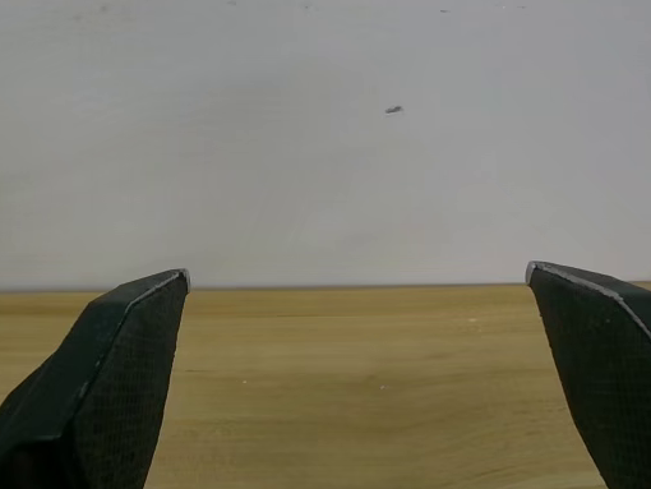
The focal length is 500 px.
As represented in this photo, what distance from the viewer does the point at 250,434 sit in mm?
211

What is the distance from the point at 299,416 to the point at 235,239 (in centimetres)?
10.0

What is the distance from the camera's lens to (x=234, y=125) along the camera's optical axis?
225mm

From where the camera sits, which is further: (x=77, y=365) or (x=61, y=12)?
(x=61, y=12)

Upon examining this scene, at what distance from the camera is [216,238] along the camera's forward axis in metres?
0.269

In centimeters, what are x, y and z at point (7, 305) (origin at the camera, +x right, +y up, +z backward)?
(-16.3, -3.1, -25.3)

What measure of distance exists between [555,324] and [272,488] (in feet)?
0.480

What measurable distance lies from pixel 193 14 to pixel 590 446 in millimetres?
190

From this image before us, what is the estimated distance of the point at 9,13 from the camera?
0.601ft

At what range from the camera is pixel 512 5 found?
0.202 meters

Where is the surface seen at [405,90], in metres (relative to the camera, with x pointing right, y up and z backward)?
(0.036, 0.069, -0.222)

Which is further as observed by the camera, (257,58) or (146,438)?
(257,58)

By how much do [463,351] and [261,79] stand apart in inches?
6.45

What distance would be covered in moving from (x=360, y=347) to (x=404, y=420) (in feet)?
0.136

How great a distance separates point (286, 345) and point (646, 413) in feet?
0.627

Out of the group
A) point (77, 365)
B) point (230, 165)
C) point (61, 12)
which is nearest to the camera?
point (77, 365)

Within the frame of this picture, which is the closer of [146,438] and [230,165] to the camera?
[146,438]

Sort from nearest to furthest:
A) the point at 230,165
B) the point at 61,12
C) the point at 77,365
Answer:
the point at 77,365
the point at 61,12
the point at 230,165

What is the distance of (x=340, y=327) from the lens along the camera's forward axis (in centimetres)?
25.8

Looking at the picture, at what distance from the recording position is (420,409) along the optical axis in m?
0.229

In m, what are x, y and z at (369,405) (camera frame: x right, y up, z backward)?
(0.020, -0.073, -0.229)

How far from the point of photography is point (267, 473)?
201mm

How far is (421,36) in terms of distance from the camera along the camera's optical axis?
0.207 meters
